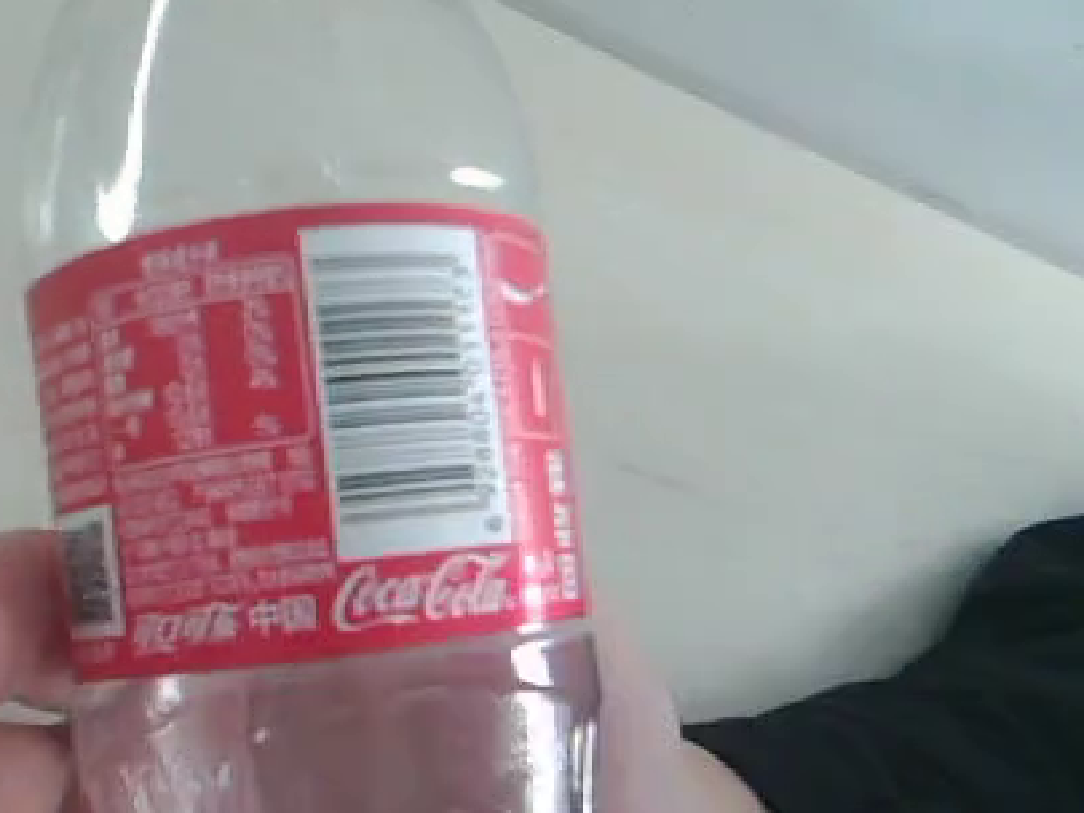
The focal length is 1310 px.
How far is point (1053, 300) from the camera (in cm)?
51.2
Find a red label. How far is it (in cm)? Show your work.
Position in the image: (303, 405)
Opposite edges: (51, 466), (564, 403)
Span in pixels = √((564 − 51)² + (466 − 403)²) = 517 px
True span ≈ 5.2 cm
Distance = focal length × true span / span in pixels = 1310 × 5.2 / 517 = 13.2 cm
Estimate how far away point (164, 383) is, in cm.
12.3
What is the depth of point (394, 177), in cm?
12.5
